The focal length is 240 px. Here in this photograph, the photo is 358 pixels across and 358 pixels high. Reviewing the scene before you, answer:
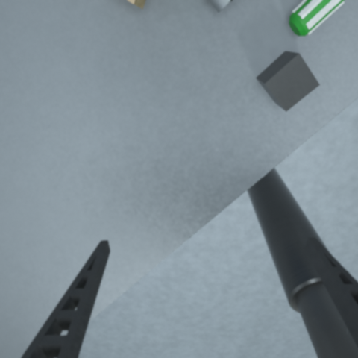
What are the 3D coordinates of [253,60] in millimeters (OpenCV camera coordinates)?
(65, -103, 210)

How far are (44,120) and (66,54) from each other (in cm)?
6.8

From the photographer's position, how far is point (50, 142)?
25.8 centimetres

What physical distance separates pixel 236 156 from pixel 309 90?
92 mm

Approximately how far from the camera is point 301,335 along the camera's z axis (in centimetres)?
207.7

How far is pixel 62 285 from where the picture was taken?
37.7cm

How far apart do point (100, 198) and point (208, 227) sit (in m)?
1.262

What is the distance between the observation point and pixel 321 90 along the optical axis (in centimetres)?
22.0

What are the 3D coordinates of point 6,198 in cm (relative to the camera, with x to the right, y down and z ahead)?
(-20.4, 2.2, 29.6)

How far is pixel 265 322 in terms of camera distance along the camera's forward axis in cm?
199.4

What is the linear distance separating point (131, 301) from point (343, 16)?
6.825 feet

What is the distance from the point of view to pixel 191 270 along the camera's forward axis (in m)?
1.695

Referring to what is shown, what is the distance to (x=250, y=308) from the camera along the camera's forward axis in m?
1.905

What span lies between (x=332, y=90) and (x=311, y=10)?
3.01 inches

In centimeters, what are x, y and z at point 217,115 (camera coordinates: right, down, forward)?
(3.8, -6.2, 23.6)

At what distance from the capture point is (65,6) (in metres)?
0.197

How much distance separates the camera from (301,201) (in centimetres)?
137.0
